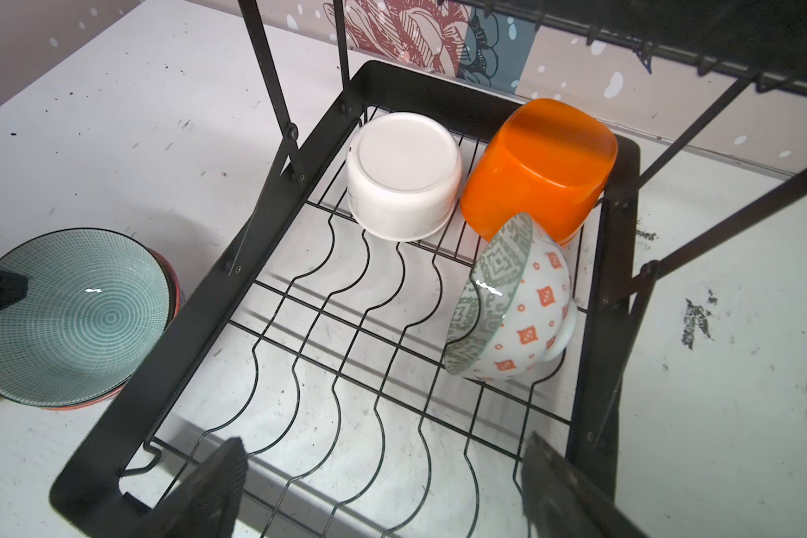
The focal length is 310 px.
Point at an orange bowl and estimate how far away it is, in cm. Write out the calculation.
Pixel: (542, 168)
Edge pixels: (487, 147), (590, 209)
Size in the image = √((590 - 487)² + (209 - 147)²) = 120 px
Physical size ≈ 9.1 cm
Depth = focal length × physical size / size in the image = 310 × 9.1 / 120 = 23.5 cm
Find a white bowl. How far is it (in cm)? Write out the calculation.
Pixel: (403, 153)
Edge pixels: (404, 112), (404, 241)
Size in the image = 241 - 112 = 129 px
Physical size ≈ 11.0 cm
Depth = focal length × physical size / size in the image = 310 × 11.0 / 129 = 26.4 cm
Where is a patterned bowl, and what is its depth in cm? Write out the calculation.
Pixel: (512, 327)
Edge pixels: (488, 379), (550, 237)
Size in the image = √((550 - 488)² + (379 - 237)²) = 155 px
Physical size ≈ 8.7 cm
Depth = focal length × physical size / size in the image = 310 × 8.7 / 155 = 17.4 cm
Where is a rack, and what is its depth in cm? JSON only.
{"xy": [88, 499], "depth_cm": 18.5}
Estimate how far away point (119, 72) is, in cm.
43.0
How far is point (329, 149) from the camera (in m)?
0.315
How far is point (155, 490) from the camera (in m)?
0.228
